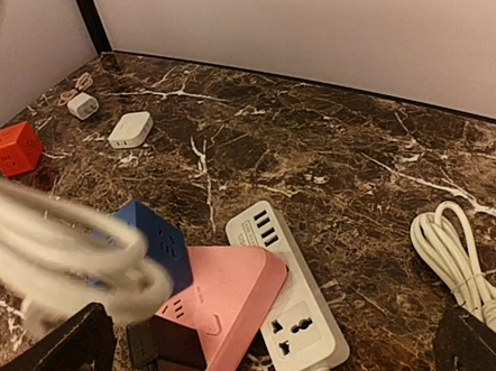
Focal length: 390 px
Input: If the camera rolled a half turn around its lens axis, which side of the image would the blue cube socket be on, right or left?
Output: right
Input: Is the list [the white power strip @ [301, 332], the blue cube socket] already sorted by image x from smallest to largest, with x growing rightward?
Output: no
